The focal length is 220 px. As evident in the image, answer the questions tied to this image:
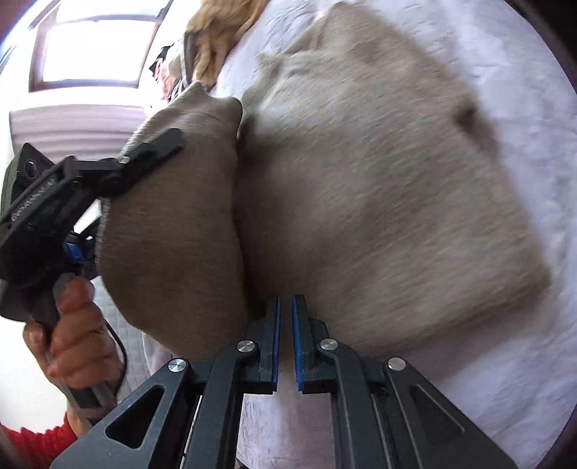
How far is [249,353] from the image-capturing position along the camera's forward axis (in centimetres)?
7.3

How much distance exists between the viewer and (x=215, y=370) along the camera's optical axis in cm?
6.2

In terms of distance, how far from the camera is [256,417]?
19.7cm

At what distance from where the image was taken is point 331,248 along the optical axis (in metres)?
0.115

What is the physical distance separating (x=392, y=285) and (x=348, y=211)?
1.63 inches

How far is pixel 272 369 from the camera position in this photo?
0.222 feet

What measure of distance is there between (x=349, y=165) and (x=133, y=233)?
4.65 inches

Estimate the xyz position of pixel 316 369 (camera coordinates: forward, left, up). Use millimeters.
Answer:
(67, -11, -42)

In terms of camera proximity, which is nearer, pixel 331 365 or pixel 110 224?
pixel 331 365

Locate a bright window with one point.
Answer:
(90, 54)

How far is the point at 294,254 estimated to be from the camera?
5.20 inches

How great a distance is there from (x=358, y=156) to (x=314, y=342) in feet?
0.297

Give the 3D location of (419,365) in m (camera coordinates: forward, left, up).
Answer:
(0.080, -0.064, -0.056)

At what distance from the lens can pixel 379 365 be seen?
66mm

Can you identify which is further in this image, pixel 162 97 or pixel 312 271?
pixel 162 97

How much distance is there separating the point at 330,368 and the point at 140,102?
2022mm

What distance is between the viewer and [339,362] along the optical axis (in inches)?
2.58

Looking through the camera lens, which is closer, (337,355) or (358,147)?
(337,355)
